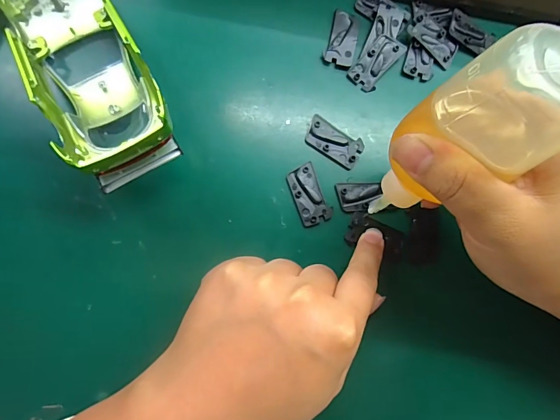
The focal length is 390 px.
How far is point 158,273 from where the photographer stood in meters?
0.214

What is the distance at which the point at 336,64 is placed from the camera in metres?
0.231

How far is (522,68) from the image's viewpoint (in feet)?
0.363

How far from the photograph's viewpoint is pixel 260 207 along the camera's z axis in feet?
0.725

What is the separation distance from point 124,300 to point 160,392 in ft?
0.213

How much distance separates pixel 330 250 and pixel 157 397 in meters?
0.113

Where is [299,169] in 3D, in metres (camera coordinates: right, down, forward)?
(0.011, -0.023, 0.222)

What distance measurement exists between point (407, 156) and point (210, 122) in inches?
4.72

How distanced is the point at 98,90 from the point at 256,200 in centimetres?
10.8

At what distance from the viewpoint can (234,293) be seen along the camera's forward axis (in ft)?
0.542

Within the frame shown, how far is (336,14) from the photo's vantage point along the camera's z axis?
0.235 metres

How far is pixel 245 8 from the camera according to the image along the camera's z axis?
23.7 centimetres

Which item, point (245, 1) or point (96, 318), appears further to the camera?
point (245, 1)

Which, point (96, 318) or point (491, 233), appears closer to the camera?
point (491, 233)

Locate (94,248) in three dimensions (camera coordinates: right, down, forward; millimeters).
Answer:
(-101, 21, 213)

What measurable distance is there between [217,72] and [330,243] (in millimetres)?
120

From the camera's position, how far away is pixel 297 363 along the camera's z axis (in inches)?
6.06

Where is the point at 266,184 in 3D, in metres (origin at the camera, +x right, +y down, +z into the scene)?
(-0.008, -0.014, 0.222)

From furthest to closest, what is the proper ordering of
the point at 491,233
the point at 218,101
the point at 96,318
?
the point at 218,101, the point at 96,318, the point at 491,233

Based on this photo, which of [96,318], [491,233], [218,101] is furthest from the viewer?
[218,101]

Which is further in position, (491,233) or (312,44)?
(312,44)

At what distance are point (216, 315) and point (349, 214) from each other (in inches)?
3.82

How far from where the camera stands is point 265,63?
233mm
